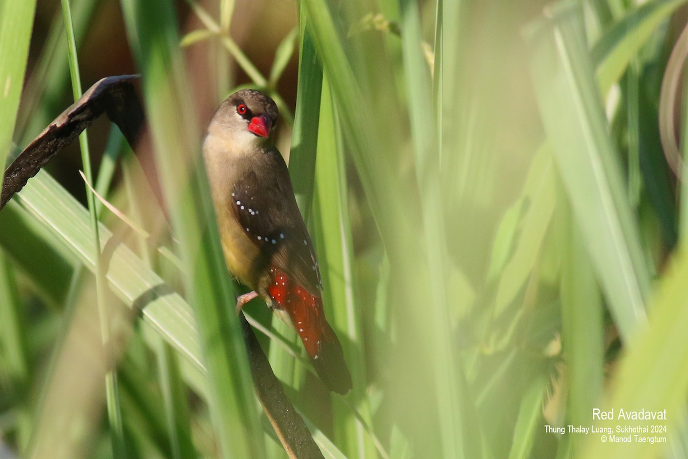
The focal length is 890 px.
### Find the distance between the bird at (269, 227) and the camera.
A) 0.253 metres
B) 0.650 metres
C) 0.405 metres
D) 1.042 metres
A) 0.253 metres

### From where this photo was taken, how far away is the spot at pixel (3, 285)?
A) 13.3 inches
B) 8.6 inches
B) 8.6 inches

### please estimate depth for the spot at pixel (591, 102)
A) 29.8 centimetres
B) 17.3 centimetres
B) 17.3 centimetres

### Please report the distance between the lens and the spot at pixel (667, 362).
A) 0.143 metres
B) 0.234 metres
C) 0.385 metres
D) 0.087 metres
A) 0.143 metres

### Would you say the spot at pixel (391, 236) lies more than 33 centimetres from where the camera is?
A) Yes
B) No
B) No

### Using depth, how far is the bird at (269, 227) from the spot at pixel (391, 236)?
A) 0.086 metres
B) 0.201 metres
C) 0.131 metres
A) 0.086 metres

